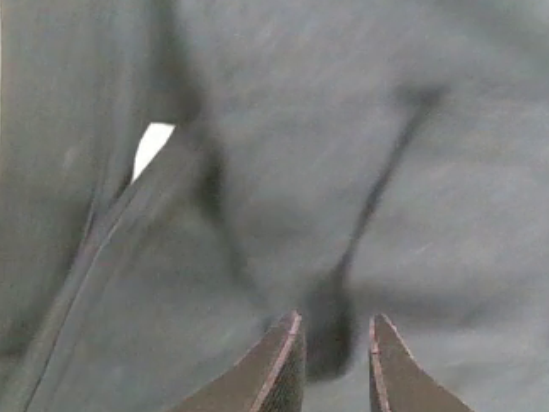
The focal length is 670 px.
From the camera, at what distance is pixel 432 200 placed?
189 mm

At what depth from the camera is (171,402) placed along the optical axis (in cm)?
18.3

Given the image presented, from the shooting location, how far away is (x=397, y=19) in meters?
0.180

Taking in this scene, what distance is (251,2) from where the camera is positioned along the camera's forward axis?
16.9cm

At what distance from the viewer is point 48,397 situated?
0.549 ft

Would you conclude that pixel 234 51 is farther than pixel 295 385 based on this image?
Yes

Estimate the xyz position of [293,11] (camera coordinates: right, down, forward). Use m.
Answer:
(0.005, -0.049, 0.172)

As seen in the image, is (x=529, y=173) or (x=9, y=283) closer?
(x=9, y=283)

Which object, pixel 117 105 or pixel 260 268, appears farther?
pixel 260 268

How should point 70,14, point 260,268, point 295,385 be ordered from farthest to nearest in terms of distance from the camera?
point 260,268 → point 70,14 → point 295,385

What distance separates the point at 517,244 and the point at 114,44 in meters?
0.127

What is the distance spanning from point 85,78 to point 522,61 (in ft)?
0.392

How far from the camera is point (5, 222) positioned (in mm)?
162

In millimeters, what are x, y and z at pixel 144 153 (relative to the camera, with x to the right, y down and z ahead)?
(-31, -12, 166)

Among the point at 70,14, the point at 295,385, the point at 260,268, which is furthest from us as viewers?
the point at 260,268

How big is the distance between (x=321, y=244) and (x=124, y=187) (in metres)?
0.054

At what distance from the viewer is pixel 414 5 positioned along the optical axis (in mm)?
180

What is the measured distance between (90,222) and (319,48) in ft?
0.237

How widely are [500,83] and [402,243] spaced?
55 millimetres

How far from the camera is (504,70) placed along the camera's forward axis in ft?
0.620

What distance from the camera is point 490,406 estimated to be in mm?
217

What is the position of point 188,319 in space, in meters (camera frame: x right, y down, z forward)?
(-0.022, 0.030, 0.178)

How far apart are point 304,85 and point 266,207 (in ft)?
0.109
